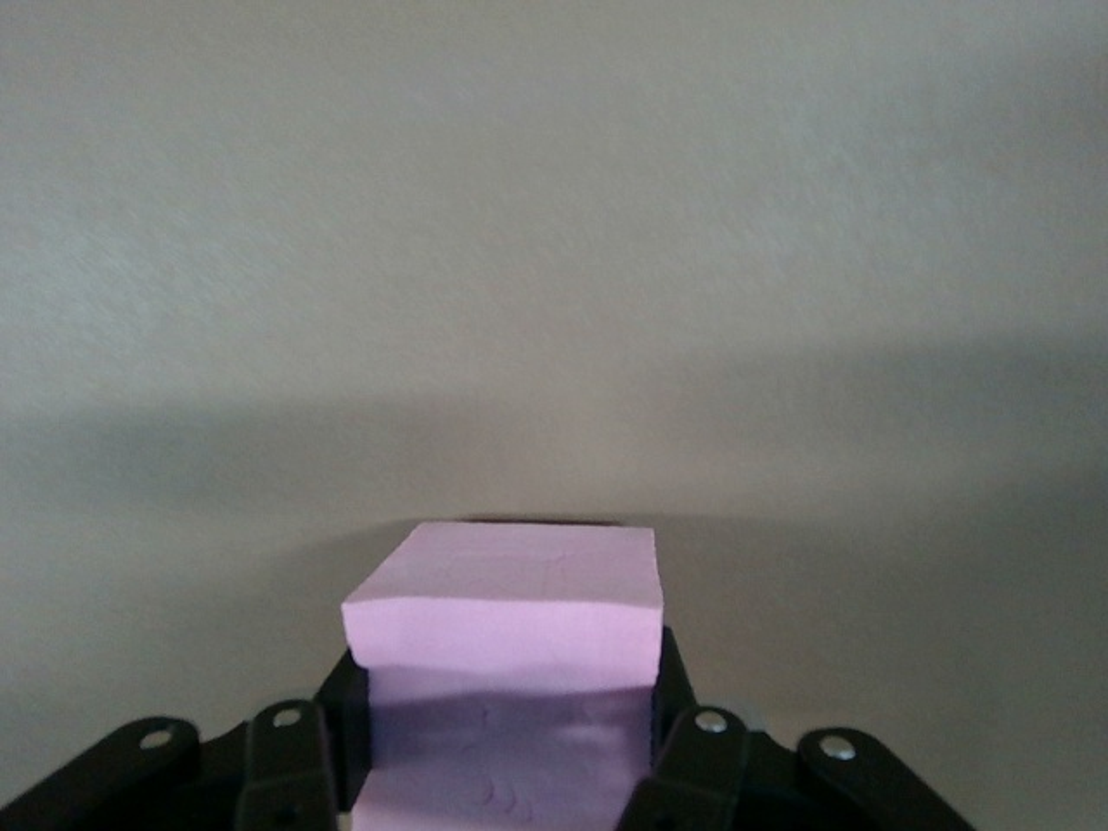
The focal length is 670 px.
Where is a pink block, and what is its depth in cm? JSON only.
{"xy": [506, 641], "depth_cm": 12.5}
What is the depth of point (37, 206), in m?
0.19
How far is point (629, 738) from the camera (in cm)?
12.6
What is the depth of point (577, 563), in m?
0.15
